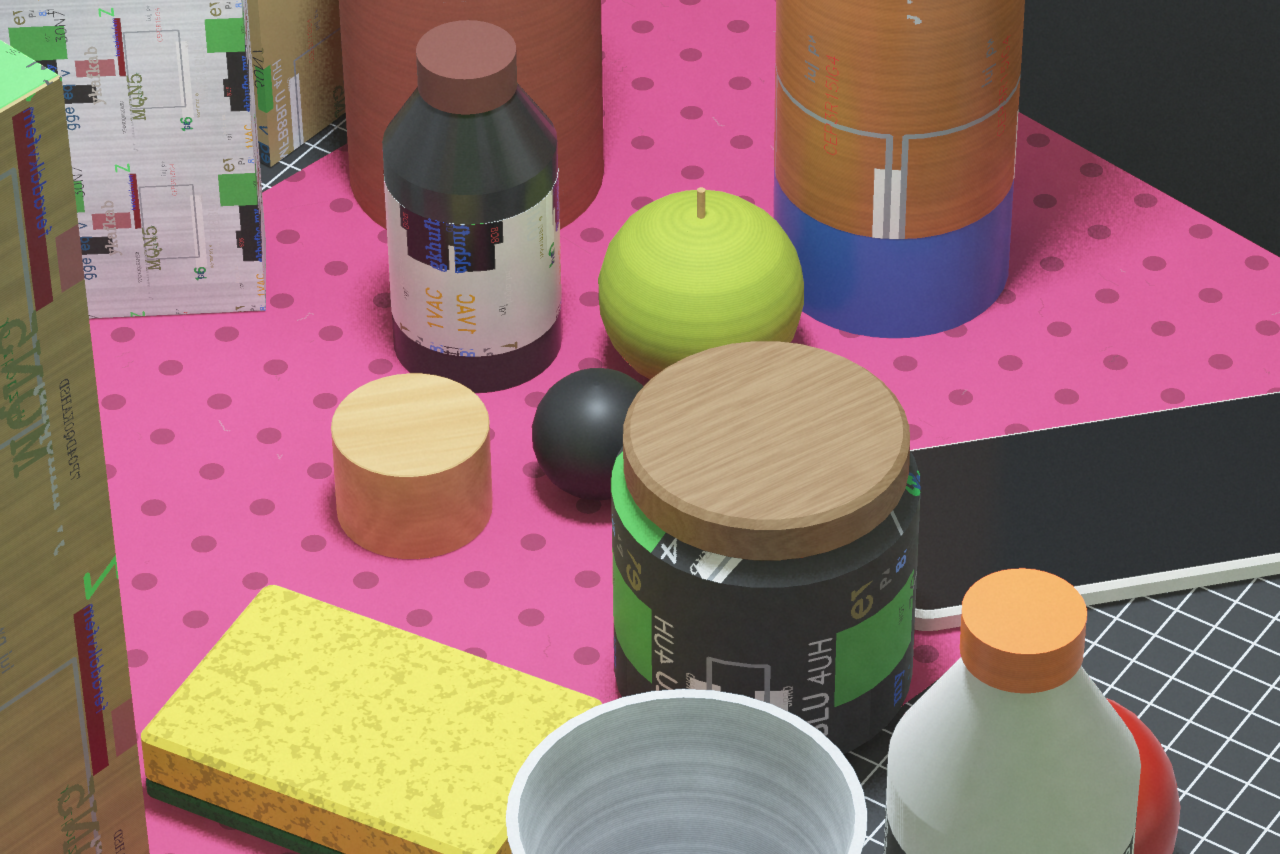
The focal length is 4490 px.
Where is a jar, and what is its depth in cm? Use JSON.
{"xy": [768, 536], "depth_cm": 120.8}
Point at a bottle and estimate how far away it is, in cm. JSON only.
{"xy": [1014, 737], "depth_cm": 108.0}
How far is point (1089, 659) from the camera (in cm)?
130.4
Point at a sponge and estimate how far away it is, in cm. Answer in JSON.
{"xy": [349, 734], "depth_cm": 124.7}
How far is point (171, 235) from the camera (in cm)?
140.4
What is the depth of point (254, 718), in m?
1.25
